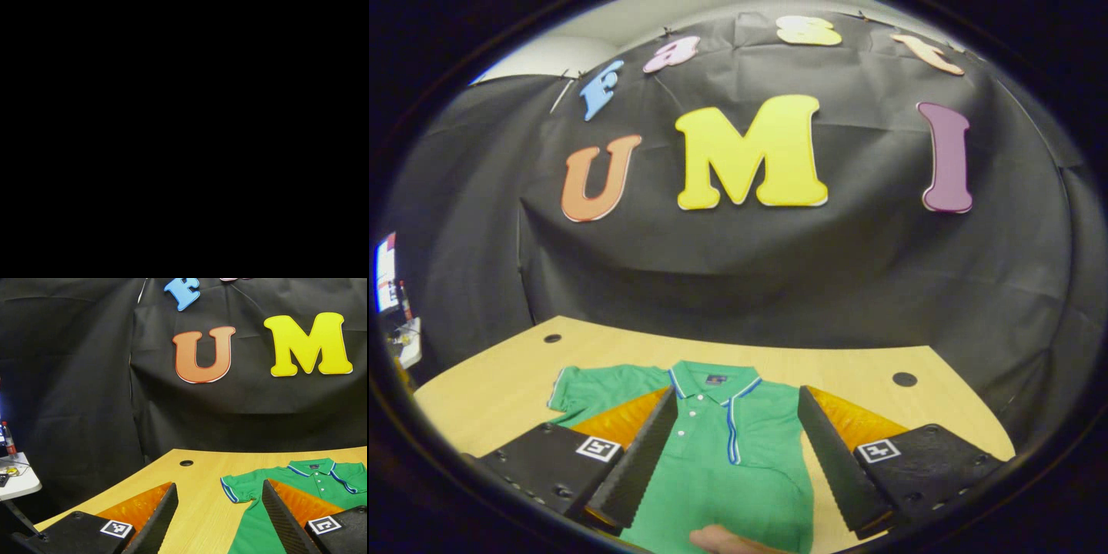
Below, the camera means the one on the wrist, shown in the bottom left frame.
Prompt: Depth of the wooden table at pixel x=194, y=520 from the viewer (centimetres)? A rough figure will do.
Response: 30 cm.

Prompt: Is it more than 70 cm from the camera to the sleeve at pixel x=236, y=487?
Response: No.

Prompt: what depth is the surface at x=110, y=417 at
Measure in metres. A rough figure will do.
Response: 0.78 m.

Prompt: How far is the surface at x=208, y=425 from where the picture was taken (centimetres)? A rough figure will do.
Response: 73 cm.

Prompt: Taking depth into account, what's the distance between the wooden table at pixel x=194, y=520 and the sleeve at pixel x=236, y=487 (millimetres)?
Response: 155 mm.

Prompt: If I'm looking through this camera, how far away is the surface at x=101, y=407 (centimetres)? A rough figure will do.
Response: 75 cm.

